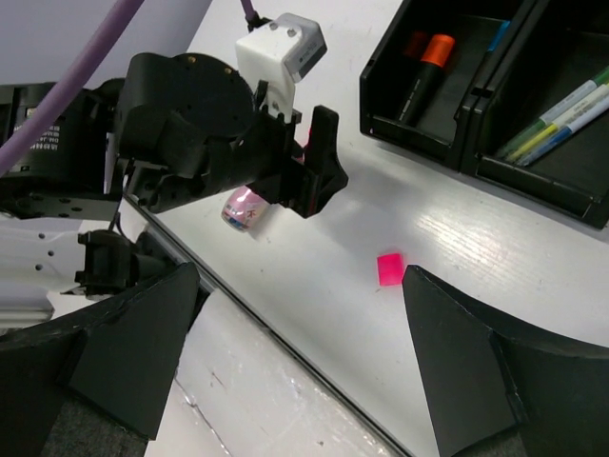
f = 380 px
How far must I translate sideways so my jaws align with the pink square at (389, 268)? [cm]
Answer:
Something like 8.3 centimetres right.
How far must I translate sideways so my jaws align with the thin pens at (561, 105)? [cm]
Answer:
Something like 22.4 centimetres right.
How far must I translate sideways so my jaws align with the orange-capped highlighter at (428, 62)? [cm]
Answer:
Something like 12.7 centimetres right.
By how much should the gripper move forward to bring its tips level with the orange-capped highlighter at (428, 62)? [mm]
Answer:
Something like 309 millimetres.
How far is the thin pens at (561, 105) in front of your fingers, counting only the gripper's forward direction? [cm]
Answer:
Close to 21.1 centimetres.
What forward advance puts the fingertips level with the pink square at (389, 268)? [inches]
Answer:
Roughly 5.2 inches ahead of the tips.
